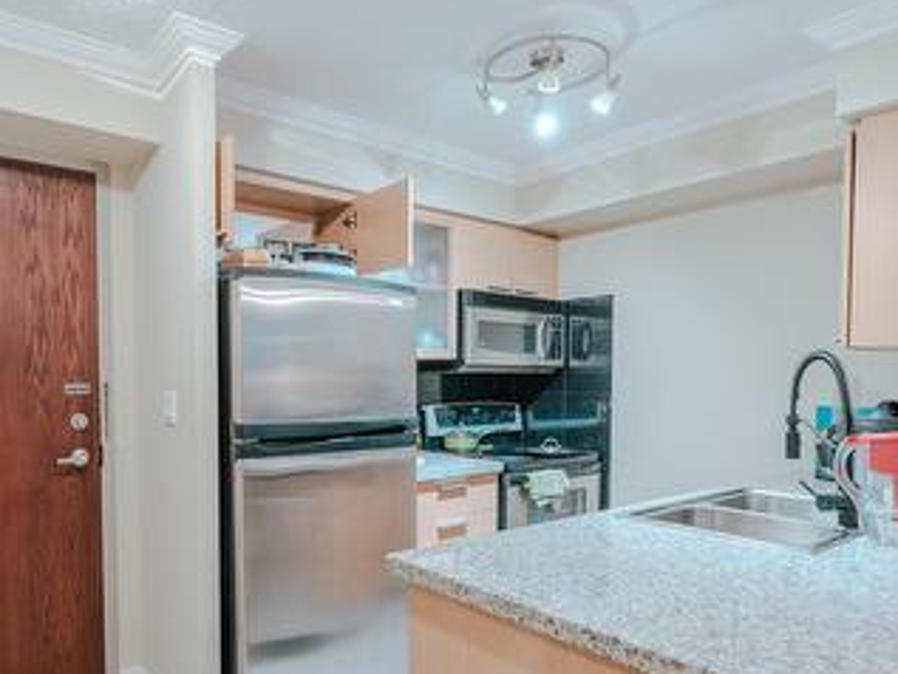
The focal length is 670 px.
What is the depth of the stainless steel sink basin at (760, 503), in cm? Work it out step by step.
Edges: (708, 500), (825, 512)
Physical size ~ 32.9 cm
Size in the image = sqrt((825 - 708)**2 + (512 - 500)**2) = 118 px
Depth = focal length * physical size / size in the image = 670 * 32.9 / 118 = 186.8 cm
